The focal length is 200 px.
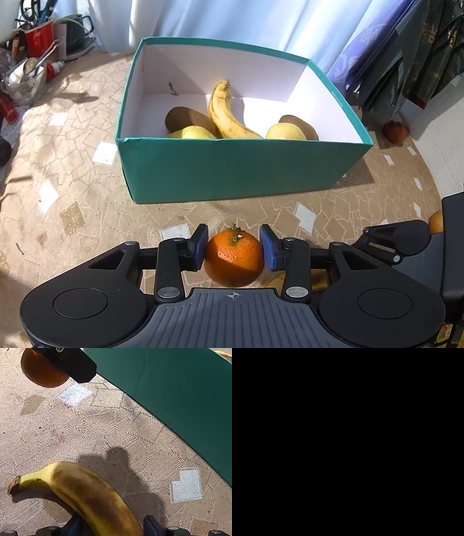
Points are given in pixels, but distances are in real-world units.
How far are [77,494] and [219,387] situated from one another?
0.441 feet

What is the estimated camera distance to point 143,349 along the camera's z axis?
0.175 metres

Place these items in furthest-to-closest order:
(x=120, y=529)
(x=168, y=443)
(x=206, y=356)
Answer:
(x=168, y=443)
(x=206, y=356)
(x=120, y=529)

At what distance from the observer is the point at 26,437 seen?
20.0 cm

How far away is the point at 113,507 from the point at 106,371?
0.183m

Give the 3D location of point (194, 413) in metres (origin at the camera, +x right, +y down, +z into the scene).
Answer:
(0.074, -0.029, 0.176)

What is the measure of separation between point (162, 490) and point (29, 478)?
0.124 meters

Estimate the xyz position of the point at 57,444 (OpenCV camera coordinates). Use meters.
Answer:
(-0.060, 0.002, 0.198)

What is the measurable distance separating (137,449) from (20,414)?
0.144m

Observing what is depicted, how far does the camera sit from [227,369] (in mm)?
124

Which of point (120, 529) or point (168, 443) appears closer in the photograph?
point (120, 529)

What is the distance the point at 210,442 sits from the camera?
18.0 centimetres

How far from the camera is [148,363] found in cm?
18.2

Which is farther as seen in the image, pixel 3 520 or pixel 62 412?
pixel 62 412

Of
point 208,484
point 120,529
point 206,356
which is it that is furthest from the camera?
point 208,484

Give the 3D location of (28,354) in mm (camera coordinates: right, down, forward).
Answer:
(-60, -64, 119)

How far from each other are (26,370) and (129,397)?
5.52 inches

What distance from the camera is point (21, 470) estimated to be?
0.587 ft

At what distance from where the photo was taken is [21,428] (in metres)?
0.207

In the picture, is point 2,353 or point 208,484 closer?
point 208,484

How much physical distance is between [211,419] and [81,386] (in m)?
0.162

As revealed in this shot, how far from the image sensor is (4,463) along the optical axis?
181 millimetres

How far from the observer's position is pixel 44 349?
0.097 m
